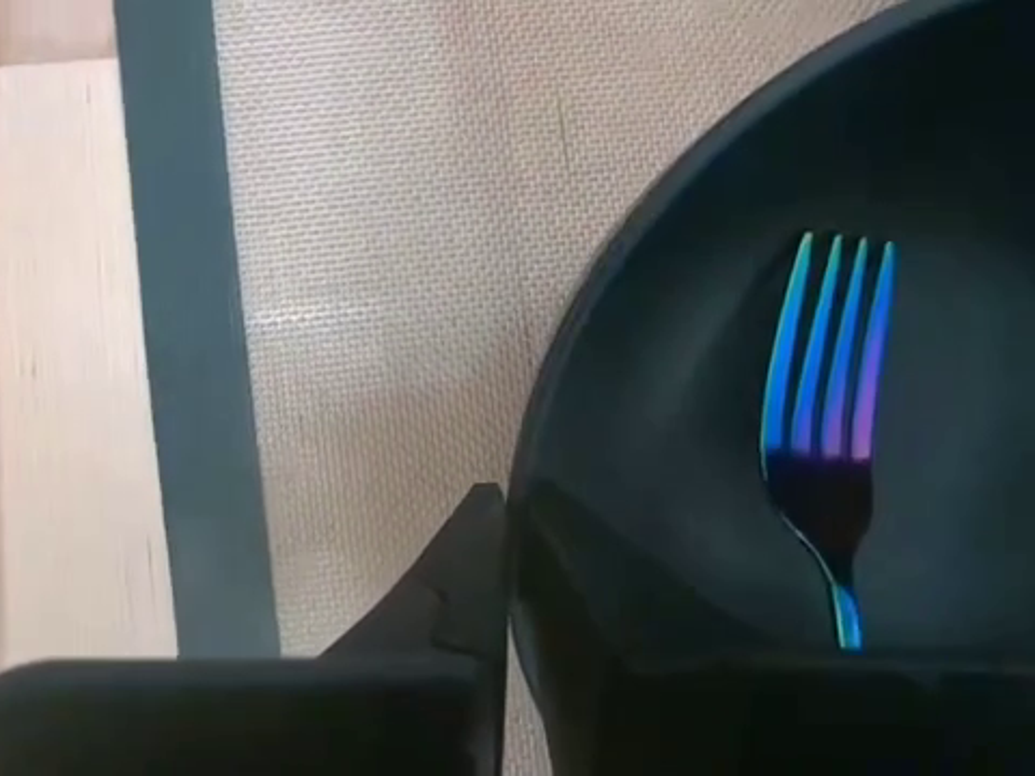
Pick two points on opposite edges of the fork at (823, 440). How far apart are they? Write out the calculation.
Physical span ≈ 2.5 cm
Opposite edges: (762, 435), (872, 445)
Span in the image = √((872 − 762)² + (445 − 435)²) = 110 px
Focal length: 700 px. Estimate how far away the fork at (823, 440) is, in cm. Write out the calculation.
Depth = focal length × physical span ÷ span in the image = 700 × 2.5 ÷ 110 = 15.9 cm
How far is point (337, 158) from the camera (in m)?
0.180
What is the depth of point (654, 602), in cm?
6.7
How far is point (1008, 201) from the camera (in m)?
0.134
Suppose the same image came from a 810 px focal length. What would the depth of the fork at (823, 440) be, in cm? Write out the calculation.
Depth = focal length × physical span ÷ span in the image = 810 × 2.5 ÷ 110 = 18.4 cm
